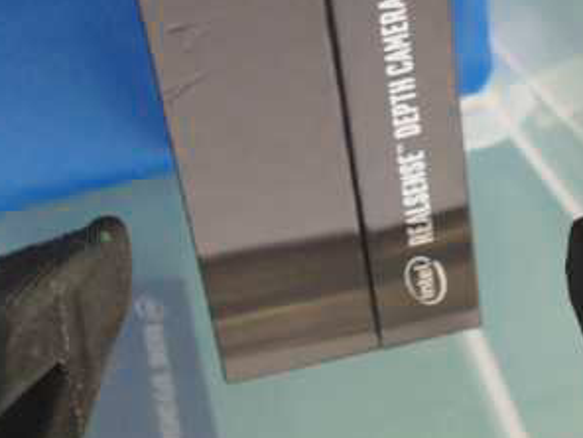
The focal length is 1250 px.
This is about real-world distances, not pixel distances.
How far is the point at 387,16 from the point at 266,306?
60mm

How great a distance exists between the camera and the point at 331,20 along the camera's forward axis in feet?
0.696

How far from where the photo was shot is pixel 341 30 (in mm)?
212

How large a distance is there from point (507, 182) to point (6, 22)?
124mm

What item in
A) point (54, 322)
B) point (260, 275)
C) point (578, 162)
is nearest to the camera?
point (54, 322)

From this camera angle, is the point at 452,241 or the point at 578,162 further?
the point at 578,162

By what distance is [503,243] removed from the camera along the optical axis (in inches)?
11.10

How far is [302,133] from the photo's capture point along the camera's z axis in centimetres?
22.0

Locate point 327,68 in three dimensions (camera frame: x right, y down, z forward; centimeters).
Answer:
(0.6, -2.6, 21.5)

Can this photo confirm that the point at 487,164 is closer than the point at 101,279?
No

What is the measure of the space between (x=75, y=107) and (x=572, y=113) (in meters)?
0.118

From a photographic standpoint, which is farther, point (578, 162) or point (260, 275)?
point (578, 162)

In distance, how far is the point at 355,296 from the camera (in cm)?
23.9

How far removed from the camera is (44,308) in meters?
0.140

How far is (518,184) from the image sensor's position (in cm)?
29.8

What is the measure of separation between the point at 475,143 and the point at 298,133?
11.0cm

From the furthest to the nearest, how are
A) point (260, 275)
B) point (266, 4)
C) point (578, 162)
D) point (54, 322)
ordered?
point (578, 162)
point (260, 275)
point (266, 4)
point (54, 322)

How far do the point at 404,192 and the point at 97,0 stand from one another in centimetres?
10.2

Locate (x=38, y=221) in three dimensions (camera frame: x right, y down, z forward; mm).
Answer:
(-66, 1, 332)

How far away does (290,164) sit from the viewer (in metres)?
0.223

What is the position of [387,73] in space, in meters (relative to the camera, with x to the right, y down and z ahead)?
(0.017, -0.025, 0.217)

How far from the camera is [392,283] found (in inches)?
9.38

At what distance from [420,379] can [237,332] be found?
40mm
